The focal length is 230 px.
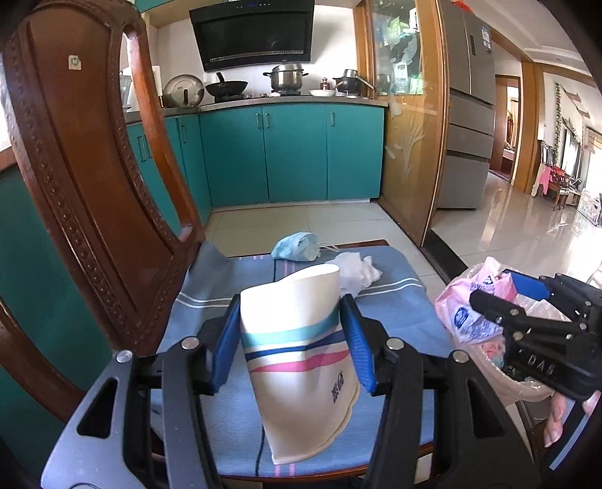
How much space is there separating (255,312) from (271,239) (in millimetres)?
1259

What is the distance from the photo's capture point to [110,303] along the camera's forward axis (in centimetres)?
17.5

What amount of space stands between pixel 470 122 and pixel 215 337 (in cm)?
203.2

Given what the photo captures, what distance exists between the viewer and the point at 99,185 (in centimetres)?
18.4

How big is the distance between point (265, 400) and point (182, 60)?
7.543ft

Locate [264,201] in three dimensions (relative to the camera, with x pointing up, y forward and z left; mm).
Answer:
(297, 1667, 194)

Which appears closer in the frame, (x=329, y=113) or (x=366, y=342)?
(x=366, y=342)

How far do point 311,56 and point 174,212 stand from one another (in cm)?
168.1

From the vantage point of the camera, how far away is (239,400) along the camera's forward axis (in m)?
0.227

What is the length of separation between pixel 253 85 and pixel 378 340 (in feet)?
6.600

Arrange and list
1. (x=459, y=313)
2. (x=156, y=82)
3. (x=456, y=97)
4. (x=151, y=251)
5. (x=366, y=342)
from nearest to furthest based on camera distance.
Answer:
(x=366, y=342) → (x=459, y=313) → (x=151, y=251) → (x=156, y=82) → (x=456, y=97)

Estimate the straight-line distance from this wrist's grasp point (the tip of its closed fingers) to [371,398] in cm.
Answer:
19.8

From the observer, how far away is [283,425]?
0.275ft

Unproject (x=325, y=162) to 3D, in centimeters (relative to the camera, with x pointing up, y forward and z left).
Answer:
(55.4, 153.8, -23.7)

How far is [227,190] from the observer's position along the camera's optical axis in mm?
1590

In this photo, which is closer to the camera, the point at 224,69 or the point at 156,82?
the point at 156,82

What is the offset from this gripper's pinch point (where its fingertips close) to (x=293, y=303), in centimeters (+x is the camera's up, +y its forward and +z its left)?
(1.0, -3.9, -0.1)

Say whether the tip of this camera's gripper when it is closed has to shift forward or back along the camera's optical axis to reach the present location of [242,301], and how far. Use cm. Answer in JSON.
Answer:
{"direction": "back", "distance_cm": 3.1}

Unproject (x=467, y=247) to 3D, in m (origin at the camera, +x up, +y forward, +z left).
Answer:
(-0.037, 1.185, -1.151)

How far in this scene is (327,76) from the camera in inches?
62.59

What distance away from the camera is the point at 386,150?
1.504 m

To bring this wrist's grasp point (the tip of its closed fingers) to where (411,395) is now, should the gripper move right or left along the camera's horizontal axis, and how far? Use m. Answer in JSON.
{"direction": "right", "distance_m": 0.034}

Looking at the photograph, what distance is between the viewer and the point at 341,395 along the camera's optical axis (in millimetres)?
98

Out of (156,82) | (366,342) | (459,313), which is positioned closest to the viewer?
(366,342)

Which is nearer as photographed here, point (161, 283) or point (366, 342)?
point (366, 342)

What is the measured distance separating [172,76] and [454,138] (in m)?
2.373

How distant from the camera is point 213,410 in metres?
0.213
